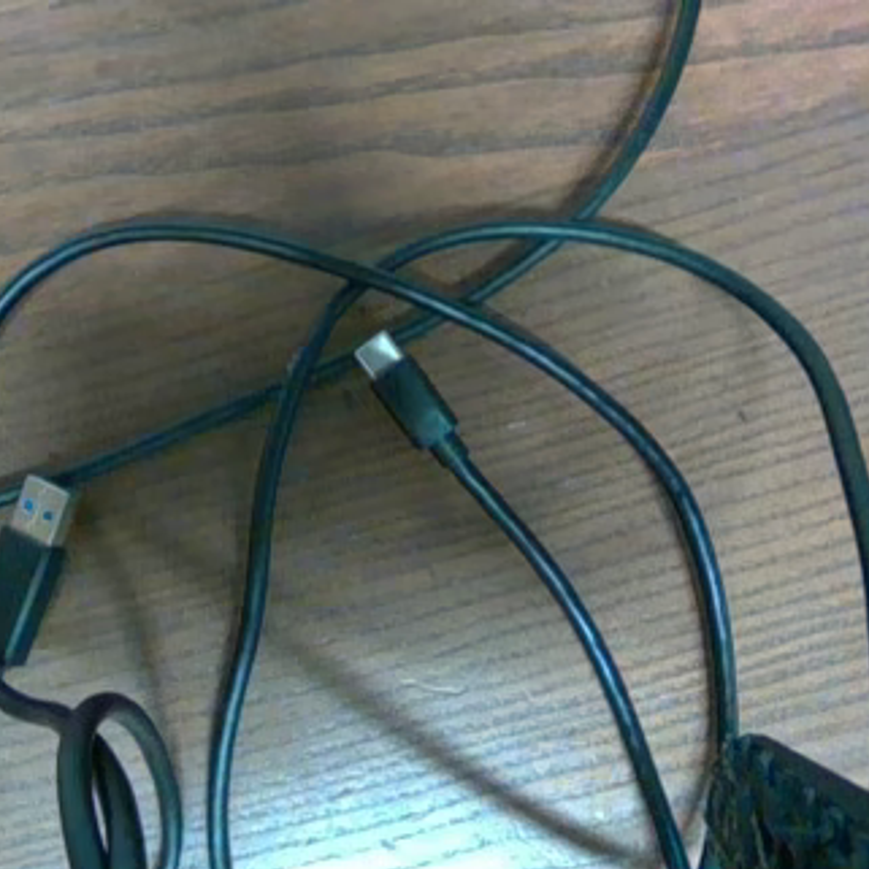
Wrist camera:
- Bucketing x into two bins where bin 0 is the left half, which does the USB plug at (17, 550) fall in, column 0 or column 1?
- column 0
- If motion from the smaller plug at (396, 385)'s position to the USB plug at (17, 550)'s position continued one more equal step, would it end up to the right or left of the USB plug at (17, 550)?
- left
